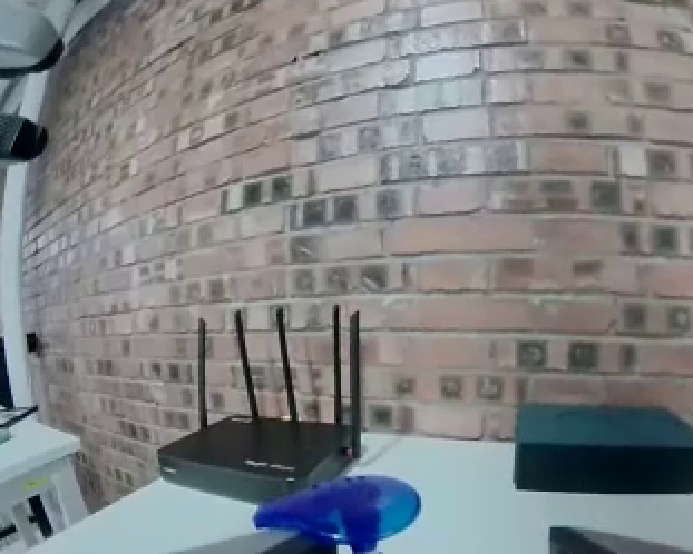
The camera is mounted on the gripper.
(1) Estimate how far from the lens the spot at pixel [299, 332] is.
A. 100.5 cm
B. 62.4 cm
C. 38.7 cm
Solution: B
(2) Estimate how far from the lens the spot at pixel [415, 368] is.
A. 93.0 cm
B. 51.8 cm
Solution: B
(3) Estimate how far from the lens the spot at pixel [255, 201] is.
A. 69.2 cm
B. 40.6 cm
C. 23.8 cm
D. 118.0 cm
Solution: A
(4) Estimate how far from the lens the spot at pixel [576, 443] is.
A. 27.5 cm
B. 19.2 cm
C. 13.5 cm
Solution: A
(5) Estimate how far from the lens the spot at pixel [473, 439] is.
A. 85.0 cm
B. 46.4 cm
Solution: B
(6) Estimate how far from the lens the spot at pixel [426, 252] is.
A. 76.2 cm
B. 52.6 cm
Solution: B
